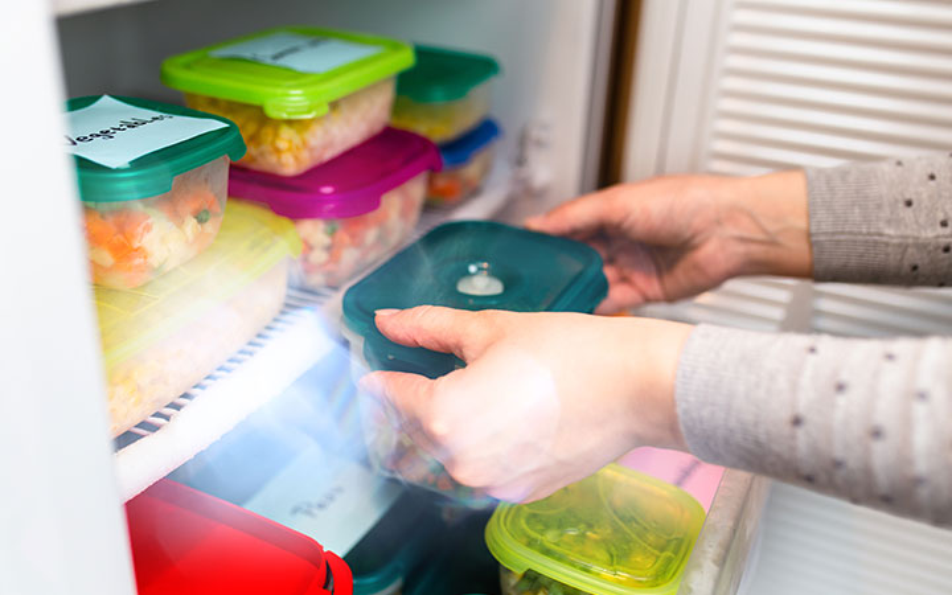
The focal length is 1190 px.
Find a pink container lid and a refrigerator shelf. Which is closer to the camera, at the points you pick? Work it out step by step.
Pink container lid: at (340, 179), depth ~ 81.2 cm
Refrigerator shelf: at (261, 368), depth ~ 73.3 cm
Depths: 73.3 < 81.2
Closer to the camera: refrigerator shelf
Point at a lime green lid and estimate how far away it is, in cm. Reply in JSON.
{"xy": [288, 69], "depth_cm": 79.3}
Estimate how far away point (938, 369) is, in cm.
61.3
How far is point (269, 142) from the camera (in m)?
0.79
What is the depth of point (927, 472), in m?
0.61
